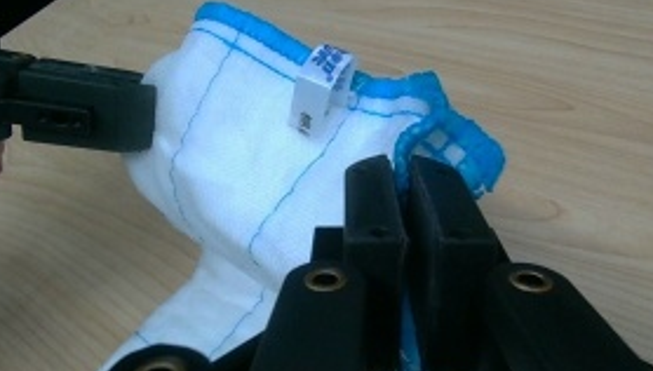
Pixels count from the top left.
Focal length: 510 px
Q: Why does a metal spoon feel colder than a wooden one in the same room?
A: Metal conducts heat away from your hand faster than wood does.
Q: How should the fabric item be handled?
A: Grip it gently and avoid snagging the stitching.
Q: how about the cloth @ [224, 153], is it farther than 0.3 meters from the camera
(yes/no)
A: no
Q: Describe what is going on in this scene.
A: Black gripper jaws are reaching toward a fabric item on a wooden surface, near its trimmed edge. Another dark gripper-like part touches the fabric from the left.
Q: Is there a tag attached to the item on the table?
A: Yes, there is.
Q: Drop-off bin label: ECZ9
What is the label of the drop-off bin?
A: ECZ9
